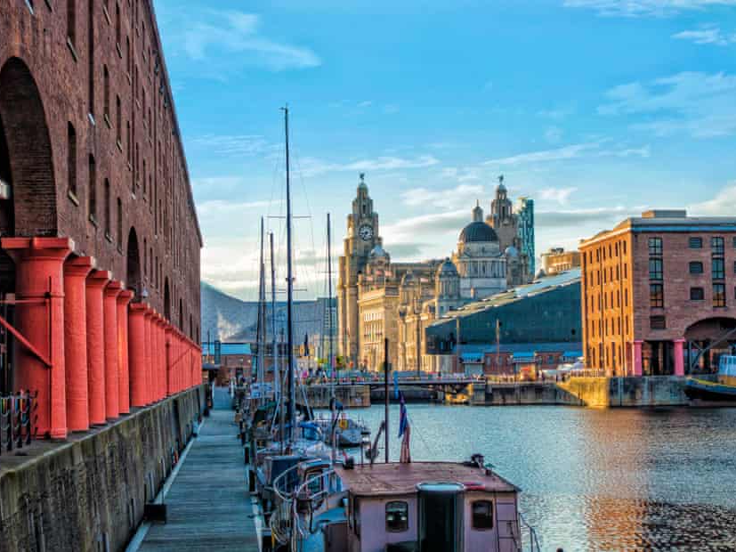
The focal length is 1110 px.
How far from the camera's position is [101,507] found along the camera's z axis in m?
24.8

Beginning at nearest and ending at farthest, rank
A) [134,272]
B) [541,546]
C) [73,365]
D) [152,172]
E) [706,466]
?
[73,365], [541,546], [134,272], [152,172], [706,466]

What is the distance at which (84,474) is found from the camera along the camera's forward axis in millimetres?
22193

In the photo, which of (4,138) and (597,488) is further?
(597,488)

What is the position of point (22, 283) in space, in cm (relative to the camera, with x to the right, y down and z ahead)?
(-677, 15, 2171)

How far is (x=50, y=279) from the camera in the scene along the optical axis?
21757mm

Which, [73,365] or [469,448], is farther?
[469,448]

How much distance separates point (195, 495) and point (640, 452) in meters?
38.1

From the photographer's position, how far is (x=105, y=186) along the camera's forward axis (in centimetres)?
3347

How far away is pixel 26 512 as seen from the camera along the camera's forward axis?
53.8 ft

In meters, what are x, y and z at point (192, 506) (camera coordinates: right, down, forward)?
(-6.34, 8.32, 39.99)

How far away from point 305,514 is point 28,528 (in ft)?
50.1

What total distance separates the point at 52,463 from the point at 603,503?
36330 millimetres

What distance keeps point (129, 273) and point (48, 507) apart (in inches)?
1120

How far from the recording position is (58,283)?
71.9 feet

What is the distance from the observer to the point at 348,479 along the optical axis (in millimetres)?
26267

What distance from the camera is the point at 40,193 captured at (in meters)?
23.2

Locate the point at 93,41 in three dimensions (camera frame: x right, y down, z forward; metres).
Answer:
(-7.73, -6.61, 31.20)

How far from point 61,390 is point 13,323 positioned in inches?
65.1

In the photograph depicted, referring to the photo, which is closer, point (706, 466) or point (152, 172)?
point (152, 172)

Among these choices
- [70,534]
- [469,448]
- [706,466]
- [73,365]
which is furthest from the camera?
[469,448]

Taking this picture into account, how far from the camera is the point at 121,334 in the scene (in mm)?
33996

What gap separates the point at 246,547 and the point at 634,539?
1644 cm
